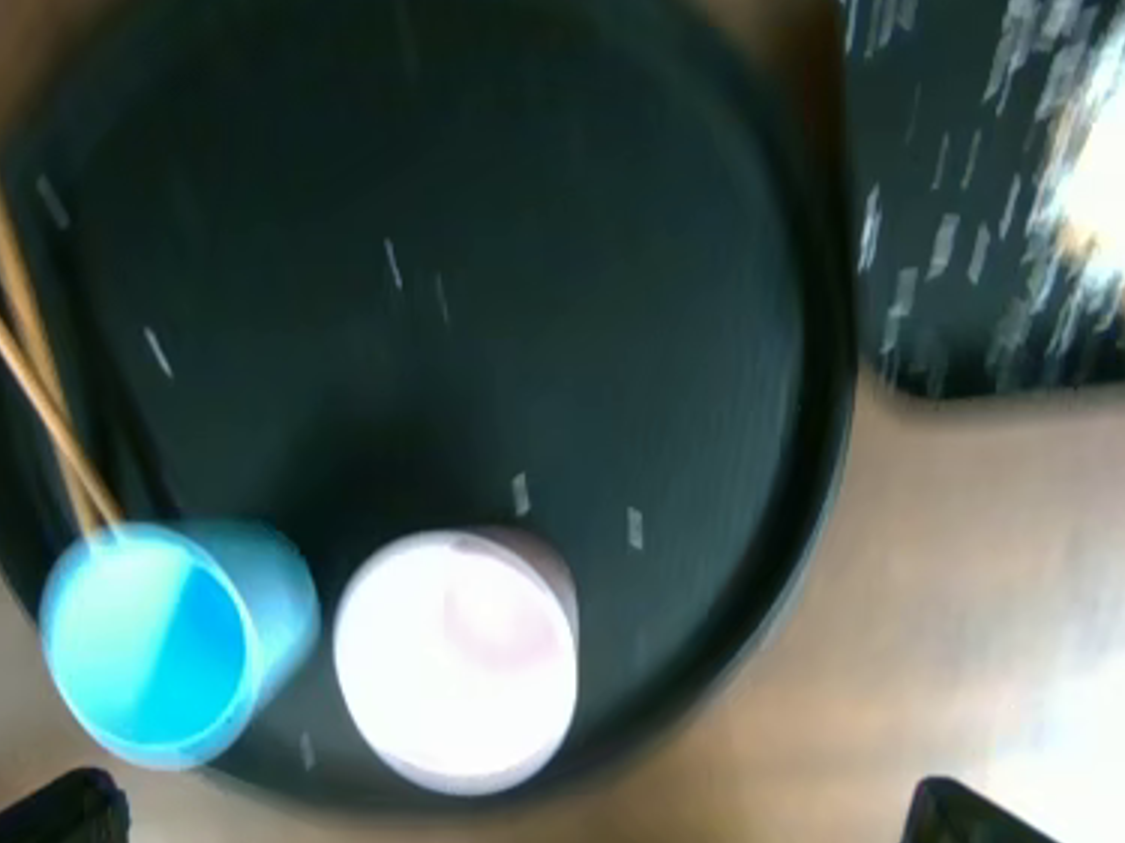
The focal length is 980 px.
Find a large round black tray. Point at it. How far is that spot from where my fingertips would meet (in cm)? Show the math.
Where the fingertips would meet: pixel (505, 826), depth ≈ 9.5 cm
Large round black tray: pixel (412, 181), depth ≈ 38.3 cm
Forward = object depth - fingertip depth = 38.3 - 9.5 = 28.8 cm
Right of the fingertips ≈ -3.7 cm
Down from the fingertips ≈ -14.8 cm
Total distance = sqrt(forward^2 + right^2 + down^2) = sqrt(28.8^2 + (-3.7)^2 + (-14.8)^2) = 32.6 cm
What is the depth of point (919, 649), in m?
0.365
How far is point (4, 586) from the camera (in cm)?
43.6
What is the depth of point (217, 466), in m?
0.408
